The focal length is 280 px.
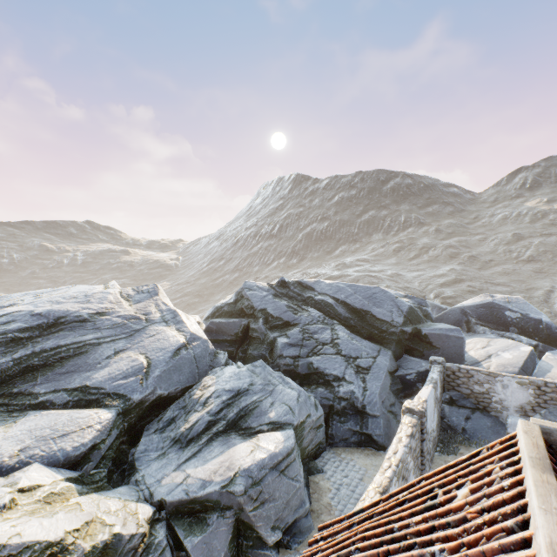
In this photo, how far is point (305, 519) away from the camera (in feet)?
28.4

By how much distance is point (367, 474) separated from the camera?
10906mm

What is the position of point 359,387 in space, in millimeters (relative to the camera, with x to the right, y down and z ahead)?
(3860, 5181, 13211)

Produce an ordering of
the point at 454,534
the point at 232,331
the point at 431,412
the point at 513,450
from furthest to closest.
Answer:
the point at 232,331 → the point at 431,412 → the point at 513,450 → the point at 454,534

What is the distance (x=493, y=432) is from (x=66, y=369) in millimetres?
19209

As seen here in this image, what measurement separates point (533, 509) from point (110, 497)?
31.2ft

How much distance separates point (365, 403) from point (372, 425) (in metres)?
0.92

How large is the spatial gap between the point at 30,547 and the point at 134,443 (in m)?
5.86

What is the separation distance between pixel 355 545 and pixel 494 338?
19.8 m

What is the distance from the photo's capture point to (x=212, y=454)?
932cm

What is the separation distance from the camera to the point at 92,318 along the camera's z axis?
14.2 meters

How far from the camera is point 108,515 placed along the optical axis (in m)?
6.94

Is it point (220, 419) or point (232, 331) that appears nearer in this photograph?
point (220, 419)

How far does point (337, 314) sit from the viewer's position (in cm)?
1820

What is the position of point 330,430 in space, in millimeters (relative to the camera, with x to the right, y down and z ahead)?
(2397, 7029, 12891)

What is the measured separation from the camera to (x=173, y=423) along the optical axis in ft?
35.9

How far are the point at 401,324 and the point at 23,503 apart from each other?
684 inches

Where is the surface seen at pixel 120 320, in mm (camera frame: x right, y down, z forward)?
(-8251, 2205, 14547)

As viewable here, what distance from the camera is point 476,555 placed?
2.50m

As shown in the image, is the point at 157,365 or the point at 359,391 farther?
the point at 359,391

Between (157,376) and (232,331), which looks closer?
(157,376)

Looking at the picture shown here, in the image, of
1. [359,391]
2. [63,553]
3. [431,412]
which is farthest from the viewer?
[359,391]

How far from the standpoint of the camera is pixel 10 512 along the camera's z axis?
18.9 feet
